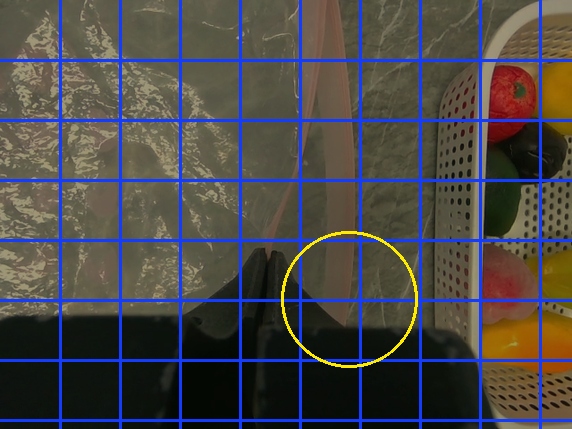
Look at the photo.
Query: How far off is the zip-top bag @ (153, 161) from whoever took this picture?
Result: 11.4 inches
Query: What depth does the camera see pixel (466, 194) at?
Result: 11.2 inches
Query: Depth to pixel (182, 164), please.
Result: 11.7 inches
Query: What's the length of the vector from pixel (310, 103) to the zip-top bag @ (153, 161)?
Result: 5.8 inches
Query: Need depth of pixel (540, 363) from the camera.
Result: 12.9 inches
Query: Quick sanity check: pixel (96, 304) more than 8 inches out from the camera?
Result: yes
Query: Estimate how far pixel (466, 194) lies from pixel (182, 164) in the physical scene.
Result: 9.3 inches
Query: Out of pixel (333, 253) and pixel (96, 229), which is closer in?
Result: pixel (96, 229)
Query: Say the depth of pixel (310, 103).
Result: 12.4 inches
